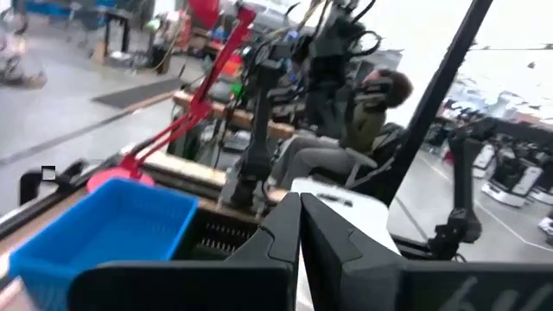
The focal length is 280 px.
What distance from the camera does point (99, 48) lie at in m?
4.945

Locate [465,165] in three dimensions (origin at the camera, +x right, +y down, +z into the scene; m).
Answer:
(0.520, 0.021, 0.771)

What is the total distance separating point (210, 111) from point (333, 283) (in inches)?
24.78

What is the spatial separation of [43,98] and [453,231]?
3913 millimetres

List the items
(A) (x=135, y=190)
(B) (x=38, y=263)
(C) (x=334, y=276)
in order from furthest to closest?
1. (A) (x=135, y=190)
2. (B) (x=38, y=263)
3. (C) (x=334, y=276)

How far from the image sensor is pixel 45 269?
21.4cm

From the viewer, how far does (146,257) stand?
12.53 inches

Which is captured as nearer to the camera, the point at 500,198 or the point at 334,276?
the point at 334,276

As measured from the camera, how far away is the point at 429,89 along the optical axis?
2.127 feet

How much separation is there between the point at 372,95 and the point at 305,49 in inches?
5.13

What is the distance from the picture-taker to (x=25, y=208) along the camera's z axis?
527 millimetres

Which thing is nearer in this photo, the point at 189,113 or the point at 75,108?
the point at 189,113

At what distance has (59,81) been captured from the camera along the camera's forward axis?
3.625 m

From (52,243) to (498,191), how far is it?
623.8 centimetres

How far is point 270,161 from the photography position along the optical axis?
724 millimetres

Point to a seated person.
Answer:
(372,115)

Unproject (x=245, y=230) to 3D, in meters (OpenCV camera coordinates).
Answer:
(-0.042, 0.094, 0.364)

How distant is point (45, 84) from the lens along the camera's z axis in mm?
3431
